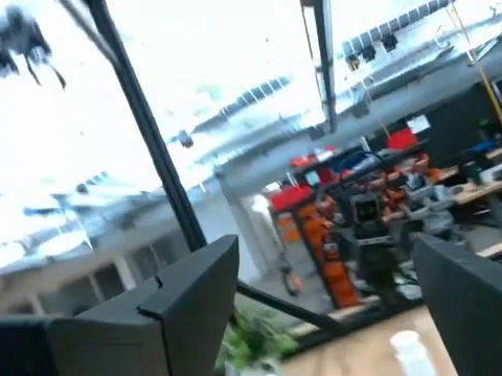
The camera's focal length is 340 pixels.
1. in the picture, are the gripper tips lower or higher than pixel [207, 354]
The gripper tips are higher in the picture.
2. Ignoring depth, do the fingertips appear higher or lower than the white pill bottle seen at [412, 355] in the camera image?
In the camera image, the fingertips appear higher than the white pill bottle seen at [412, 355].
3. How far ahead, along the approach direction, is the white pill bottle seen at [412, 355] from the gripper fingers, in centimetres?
It's 25.2 centimetres.
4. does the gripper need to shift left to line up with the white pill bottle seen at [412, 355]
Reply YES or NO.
NO
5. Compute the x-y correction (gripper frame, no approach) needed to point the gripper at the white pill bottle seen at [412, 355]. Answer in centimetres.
Move the gripper 15.2 centimetres to the right and 31.7 centimetres down.
